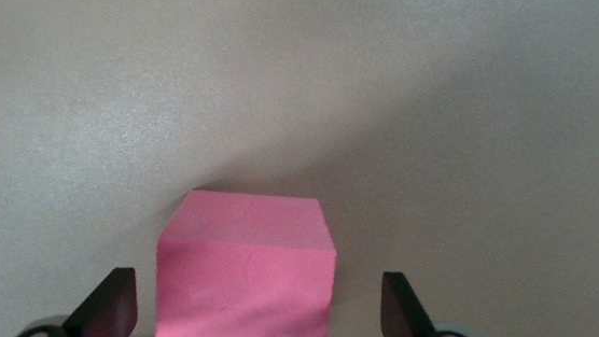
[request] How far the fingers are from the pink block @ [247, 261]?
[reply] Around 3.2 centimetres to the pink block @ [247, 261].
